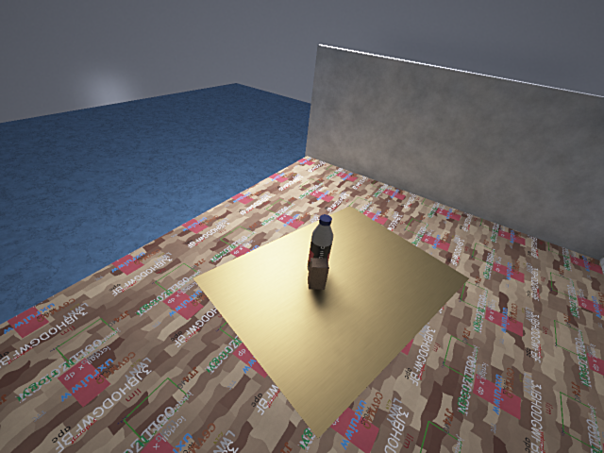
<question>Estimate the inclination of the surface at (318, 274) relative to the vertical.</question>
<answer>roughly 0 deg</answer>
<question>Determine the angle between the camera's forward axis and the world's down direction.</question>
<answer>roughly 54 deg</answer>
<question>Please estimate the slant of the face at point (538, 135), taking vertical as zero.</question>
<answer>roughly 0 deg</answer>
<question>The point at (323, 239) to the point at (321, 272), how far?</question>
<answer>roughly 8 centimeters</answer>
